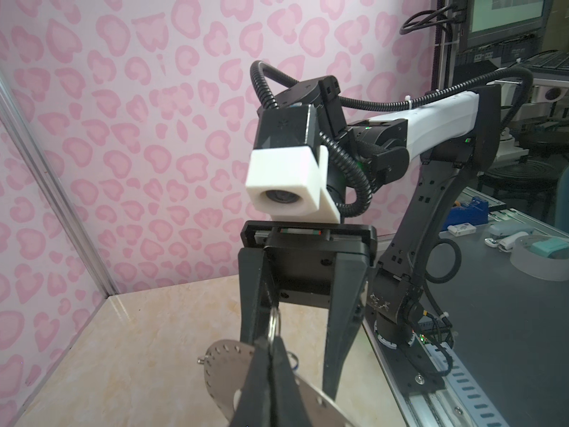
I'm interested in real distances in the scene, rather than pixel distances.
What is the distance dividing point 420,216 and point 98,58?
737mm

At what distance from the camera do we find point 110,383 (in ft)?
1.547

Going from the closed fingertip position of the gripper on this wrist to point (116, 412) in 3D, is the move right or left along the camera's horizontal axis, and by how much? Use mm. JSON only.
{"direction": "left", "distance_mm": 308}

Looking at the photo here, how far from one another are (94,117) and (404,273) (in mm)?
760

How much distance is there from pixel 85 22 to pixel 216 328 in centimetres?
70.8

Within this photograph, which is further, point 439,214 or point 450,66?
point 450,66

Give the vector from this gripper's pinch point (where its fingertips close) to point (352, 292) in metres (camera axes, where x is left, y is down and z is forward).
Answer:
(-0.048, -0.006, 0.054)

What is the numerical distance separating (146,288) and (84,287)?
171 millimetres

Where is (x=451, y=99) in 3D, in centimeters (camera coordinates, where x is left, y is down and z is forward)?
(-20.0, -12.8, 30.5)

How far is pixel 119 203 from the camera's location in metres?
0.656

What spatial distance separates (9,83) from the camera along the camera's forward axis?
51.2 centimetres

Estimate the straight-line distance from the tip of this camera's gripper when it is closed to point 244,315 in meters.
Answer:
0.064

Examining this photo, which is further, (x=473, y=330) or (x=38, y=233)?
(x=38, y=233)

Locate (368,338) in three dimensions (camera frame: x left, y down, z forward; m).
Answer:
(-0.168, 0.236, 0.498)

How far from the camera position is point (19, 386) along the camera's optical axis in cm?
46.8

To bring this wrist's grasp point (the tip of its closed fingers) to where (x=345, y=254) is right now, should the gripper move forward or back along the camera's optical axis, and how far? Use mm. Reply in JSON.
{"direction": "forward", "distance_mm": 66}

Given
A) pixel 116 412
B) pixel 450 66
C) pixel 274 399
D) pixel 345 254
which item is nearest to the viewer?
pixel 274 399

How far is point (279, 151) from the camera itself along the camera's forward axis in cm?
11.2

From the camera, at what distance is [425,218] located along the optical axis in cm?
38.3

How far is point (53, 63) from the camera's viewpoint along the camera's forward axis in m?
0.512

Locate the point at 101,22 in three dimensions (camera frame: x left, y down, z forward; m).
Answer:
(0.406, -0.394, 0.499)

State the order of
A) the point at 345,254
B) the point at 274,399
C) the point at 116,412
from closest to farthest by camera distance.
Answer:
the point at 274,399 → the point at 345,254 → the point at 116,412

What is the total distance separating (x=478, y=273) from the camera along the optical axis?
1.960 ft

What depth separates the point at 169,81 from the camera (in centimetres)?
56.0

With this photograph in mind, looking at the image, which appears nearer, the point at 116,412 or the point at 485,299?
the point at 116,412

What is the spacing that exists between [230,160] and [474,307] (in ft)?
2.103

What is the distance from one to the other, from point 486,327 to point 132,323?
79.5 cm
